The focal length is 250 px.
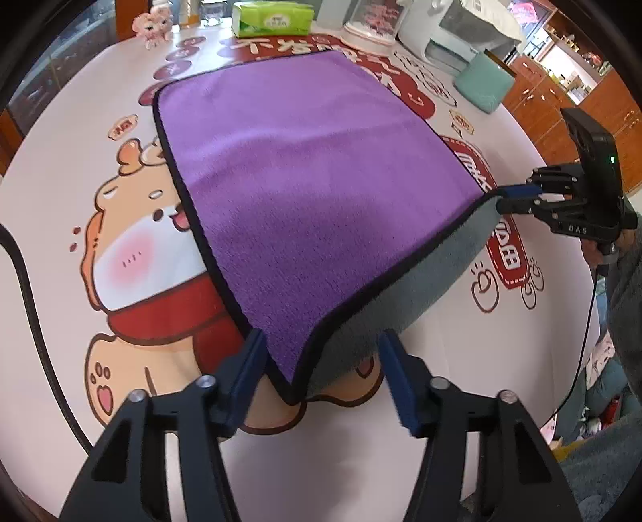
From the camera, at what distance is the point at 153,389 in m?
0.111

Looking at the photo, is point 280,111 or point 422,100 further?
point 422,100

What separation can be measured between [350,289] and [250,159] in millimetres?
122

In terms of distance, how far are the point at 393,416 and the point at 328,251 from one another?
0.121m

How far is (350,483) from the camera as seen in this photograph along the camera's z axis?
11.8 centimetres

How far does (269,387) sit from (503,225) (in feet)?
0.977

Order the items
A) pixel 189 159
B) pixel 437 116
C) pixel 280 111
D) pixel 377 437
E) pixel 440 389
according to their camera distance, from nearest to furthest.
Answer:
pixel 440 389 → pixel 377 437 → pixel 189 159 → pixel 280 111 → pixel 437 116

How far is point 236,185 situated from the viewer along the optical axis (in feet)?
0.525

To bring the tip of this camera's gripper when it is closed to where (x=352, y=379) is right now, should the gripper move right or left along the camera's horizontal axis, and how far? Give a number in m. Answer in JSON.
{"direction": "right", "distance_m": 0.020}

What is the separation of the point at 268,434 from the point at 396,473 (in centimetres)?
9.7

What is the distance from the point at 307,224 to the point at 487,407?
145 mm

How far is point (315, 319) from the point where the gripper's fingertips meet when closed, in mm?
16

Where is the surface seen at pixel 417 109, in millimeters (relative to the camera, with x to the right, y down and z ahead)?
(136, -228, 270)

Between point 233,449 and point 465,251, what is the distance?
0.725ft

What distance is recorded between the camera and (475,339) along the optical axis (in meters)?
0.174

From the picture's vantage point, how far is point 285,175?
17.2 cm

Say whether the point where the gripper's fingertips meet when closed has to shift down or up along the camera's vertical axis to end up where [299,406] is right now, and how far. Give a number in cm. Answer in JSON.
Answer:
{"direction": "down", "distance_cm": 4.4}

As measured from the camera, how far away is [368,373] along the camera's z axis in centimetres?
14.6

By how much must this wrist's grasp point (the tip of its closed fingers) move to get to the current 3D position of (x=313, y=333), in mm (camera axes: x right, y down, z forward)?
(-2, -6, -16)

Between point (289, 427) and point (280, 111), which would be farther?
point (280, 111)

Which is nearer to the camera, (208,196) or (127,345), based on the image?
(127,345)

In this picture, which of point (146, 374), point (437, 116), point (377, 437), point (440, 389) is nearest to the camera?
point (440, 389)

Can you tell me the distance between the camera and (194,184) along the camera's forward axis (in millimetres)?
153

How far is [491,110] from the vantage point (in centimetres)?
35.4

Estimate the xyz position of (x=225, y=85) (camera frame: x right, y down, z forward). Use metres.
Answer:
(-0.101, -0.202, 0.196)

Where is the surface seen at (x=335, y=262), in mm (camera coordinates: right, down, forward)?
(10, -7, 160)

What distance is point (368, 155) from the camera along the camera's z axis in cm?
20.1
